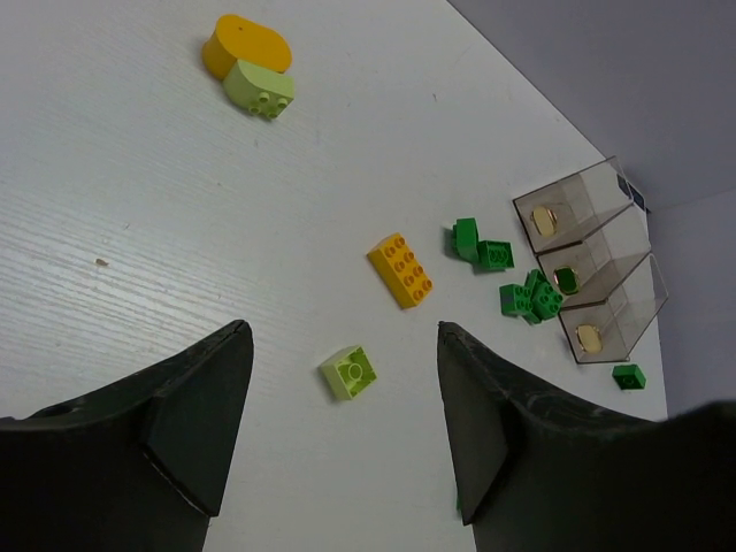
The pale lime lego at <347, 370> has a depth from the camera of 35.0 centimeters.
The surface at <482, 60> has a depth from the camera of 61.8 centimeters.
The containers at <592, 270> has a depth from the camera of 55.0 centimeters.
The surface at <232, 122> has a depth from the camera of 35.6 centimeters.
The surface at <541, 121> has a depth from the camera of 68.6 centimeters.
The surface at <163, 160> has a depth from the camera of 31.6 centimeters.
